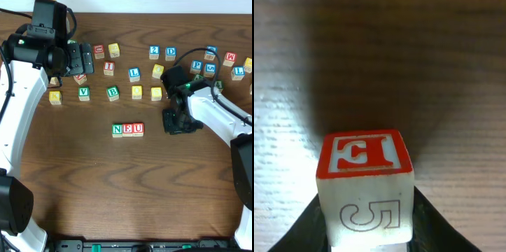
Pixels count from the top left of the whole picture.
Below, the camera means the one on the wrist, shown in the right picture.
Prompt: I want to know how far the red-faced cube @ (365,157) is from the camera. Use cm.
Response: Roughly 7.8 centimeters

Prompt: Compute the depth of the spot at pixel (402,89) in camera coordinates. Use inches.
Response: Roughly 3.5 inches

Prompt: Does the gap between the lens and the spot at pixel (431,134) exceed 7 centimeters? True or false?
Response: True

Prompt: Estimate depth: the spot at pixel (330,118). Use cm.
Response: Roughly 9.0 centimeters

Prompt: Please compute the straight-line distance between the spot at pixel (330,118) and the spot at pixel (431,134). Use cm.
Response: Roughly 4.3 centimeters

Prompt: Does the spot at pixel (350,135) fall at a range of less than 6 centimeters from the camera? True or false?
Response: False

